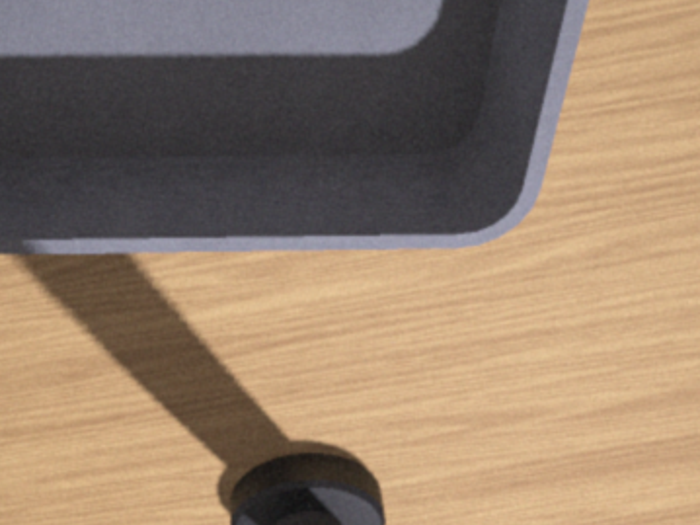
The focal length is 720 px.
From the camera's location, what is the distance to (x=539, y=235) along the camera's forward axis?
0.33 metres

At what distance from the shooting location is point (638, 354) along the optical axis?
390 mm

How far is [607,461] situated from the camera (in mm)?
447

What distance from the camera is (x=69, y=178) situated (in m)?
0.26

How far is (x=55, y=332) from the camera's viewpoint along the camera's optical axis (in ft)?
1.11

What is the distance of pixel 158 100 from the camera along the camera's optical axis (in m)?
0.27

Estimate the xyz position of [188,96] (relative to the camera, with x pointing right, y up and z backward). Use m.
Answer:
(-0.062, 0.063, -0.265)

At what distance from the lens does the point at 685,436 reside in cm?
43.8

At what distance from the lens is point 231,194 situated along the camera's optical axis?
26.3 centimetres

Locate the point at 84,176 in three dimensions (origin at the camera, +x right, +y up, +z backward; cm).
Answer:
(-10.1, 3.3, -26.5)

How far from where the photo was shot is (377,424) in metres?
0.41
